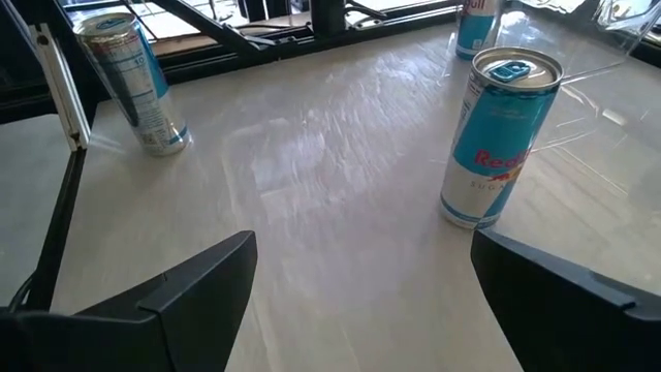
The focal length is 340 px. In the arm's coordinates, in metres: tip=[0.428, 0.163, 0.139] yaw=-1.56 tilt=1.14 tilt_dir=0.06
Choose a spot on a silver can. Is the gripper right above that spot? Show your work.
Silver can: at (108, 32)
Going straight down, the gripper lands: below the picture
Offset right in the picture ~ -0.210 m
Offset up in the picture ~ 0.231 m
Picture right, in the arm's axes = (cos(yaw), sin(yaw)) = (cos(-1.56), sin(-1.56)) = (0.011, -1.000)
Picture up, in the arm's axes = (-sin(yaw), cos(yaw)) = (1.000, 0.011)
Move = offset right * picture right + offset up * picture up = -0.210 * (0.011, -1.000) + 0.231 * (1.000, 0.011) = (0.229, 0.213) m
New position = tip + move = (0.428, 0.163) + (0.229, 0.213) = (0.657, 0.376) m
Distance to move = sqrt(0.229**2 + 0.213**2) = 0.313 m
Lined up (within 0.02 m)? 0.313 >= 0.02, so no
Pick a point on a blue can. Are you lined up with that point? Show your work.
Blue can: at (514, 79)
Going straight down, the gripper lands: below the picture
Offset right in the picture ~ 0.094 m
Offset up in the picture ~ 0.121 m
Picture right, in the arm's axes = (cos(yaw), sin(yaw)) = (cos(-1.56), sin(-1.56)) = (0.011, -1.000)
Picture up, in the arm's axes = (-sin(yaw), cos(yaw)) = (1.000, 0.011)
Move = offset right * picture right + offset up * picture up = 0.094 * (0.011, -1.000) + 0.121 * (1.000, 0.011) = (0.122, -0.093) m
New position = tip + move = (0.428, 0.163) + (0.122, -0.093) = (0.550, 0.070) m
Distance to move = sqrt(0.122**2 + (-0.093)**2) = 0.153 m
Lined up (within 0.02 m)? 0.153 >= 0.02, so no
